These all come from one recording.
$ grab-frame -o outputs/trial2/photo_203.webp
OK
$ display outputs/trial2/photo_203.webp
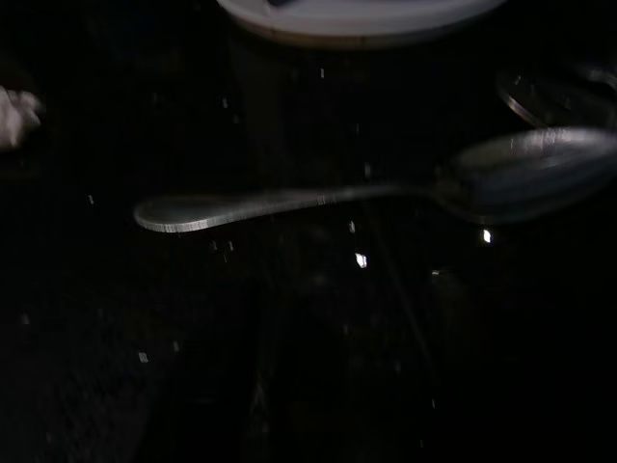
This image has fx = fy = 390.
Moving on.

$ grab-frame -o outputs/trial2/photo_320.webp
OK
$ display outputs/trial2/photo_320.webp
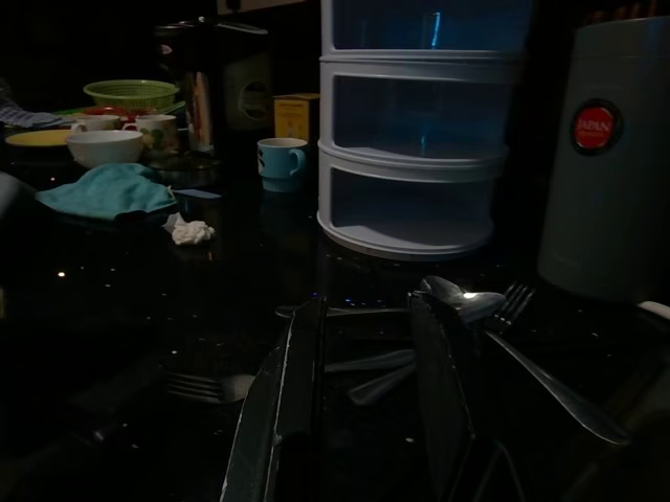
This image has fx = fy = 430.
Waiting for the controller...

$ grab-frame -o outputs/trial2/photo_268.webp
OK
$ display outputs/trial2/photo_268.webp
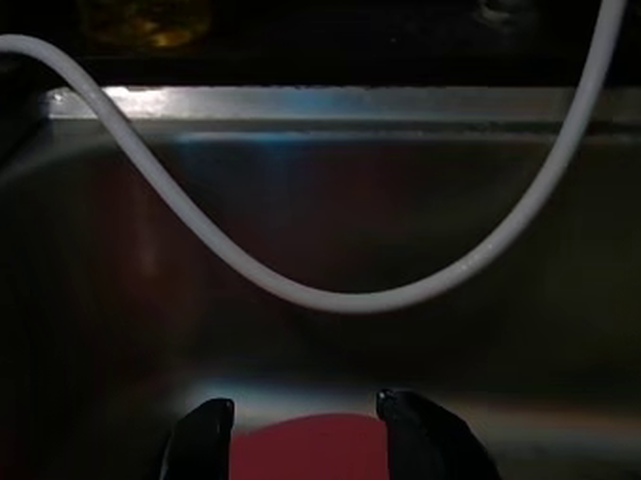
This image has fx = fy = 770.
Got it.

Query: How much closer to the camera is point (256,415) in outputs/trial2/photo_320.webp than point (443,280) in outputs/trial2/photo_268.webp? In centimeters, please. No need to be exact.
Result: 32 cm
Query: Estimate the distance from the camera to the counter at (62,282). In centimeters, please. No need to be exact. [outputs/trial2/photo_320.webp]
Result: approximately 41 cm
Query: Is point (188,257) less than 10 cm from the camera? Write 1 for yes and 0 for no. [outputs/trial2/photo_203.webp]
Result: 0
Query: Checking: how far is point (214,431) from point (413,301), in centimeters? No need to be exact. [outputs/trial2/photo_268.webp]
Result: approximately 30 cm
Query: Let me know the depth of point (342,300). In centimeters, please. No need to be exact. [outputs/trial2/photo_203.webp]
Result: approximately 12 cm
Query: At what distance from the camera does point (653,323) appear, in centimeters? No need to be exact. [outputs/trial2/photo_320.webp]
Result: approximately 37 cm
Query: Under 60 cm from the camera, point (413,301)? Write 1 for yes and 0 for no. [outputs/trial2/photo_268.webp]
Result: 1
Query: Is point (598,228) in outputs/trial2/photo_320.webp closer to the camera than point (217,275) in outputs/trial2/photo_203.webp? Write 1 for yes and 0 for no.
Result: 0
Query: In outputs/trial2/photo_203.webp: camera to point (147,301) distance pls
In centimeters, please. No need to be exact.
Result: approximately 12 cm
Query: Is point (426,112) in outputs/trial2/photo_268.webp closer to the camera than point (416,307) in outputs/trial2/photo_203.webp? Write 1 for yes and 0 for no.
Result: 0
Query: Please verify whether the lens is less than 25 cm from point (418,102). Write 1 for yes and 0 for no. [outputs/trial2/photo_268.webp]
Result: 0
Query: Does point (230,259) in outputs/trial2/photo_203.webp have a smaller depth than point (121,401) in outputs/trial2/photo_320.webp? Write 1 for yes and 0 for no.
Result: 1
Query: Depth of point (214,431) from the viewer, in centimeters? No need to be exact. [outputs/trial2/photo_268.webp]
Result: approximately 9 cm
